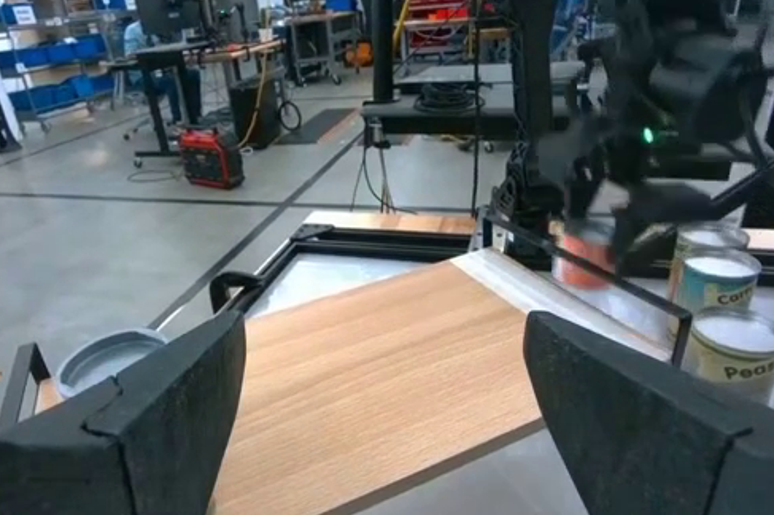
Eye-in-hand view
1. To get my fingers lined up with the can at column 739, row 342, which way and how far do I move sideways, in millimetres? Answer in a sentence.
Centering the tool tip on the can at column 739, row 342 calls for a sideways translation of 313 millimetres to the right.
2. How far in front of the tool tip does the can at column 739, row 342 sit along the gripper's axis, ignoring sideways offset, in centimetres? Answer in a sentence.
Measured along the approach axis, the fingertips are short of the can at column 739, row 342 by 26.5 centimetres.
